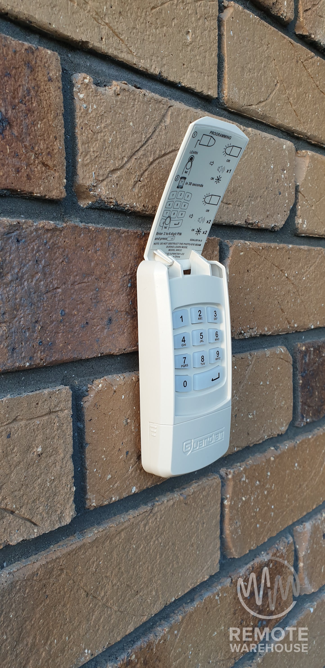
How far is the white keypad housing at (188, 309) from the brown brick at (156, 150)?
12.0 cm
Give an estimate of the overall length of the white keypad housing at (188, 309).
24.6 cm
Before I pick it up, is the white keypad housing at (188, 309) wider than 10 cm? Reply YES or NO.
NO
